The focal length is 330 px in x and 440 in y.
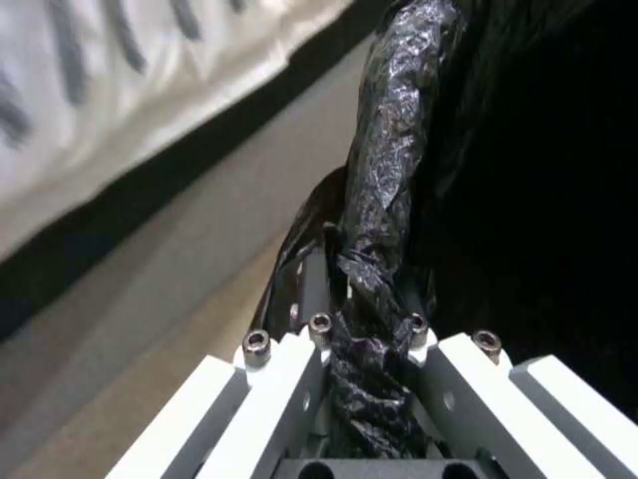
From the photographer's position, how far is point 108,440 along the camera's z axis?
0.428 m

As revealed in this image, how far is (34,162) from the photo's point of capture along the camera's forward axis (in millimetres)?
236

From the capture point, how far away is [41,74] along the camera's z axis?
221mm

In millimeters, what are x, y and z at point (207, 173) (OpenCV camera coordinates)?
(-166, -74, 472)

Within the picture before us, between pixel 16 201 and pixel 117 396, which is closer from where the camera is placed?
pixel 16 201

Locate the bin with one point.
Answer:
(391, 166)

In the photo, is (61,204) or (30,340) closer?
(61,204)

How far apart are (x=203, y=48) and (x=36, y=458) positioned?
44.0cm

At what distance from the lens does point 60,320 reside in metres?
0.395

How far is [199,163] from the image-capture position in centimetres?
44.1

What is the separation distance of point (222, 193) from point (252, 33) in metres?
0.204

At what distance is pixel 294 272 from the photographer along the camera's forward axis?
0.135 metres

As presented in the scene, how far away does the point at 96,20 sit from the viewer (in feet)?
0.808

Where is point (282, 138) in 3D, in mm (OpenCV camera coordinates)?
(-70, -137, 574)

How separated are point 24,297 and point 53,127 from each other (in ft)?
0.492

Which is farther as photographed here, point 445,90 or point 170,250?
point 170,250

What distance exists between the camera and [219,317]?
54.2cm

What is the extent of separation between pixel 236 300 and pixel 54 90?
37.1 cm
